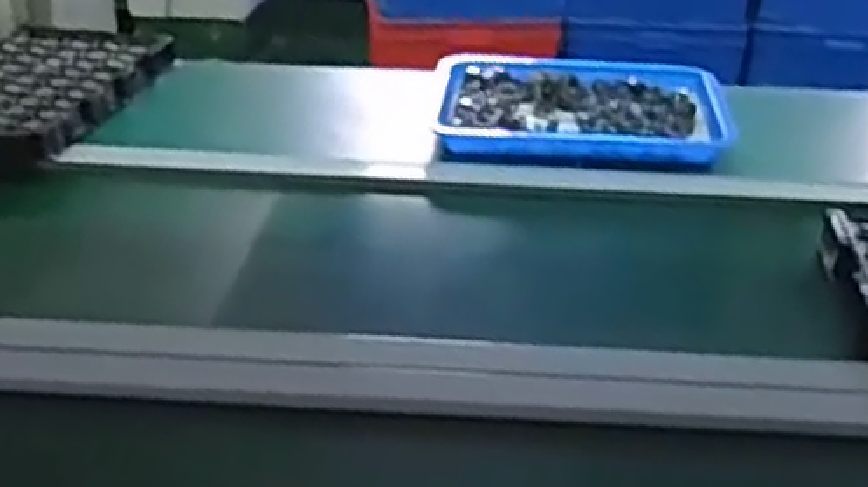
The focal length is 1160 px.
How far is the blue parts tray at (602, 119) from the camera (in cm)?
133.1
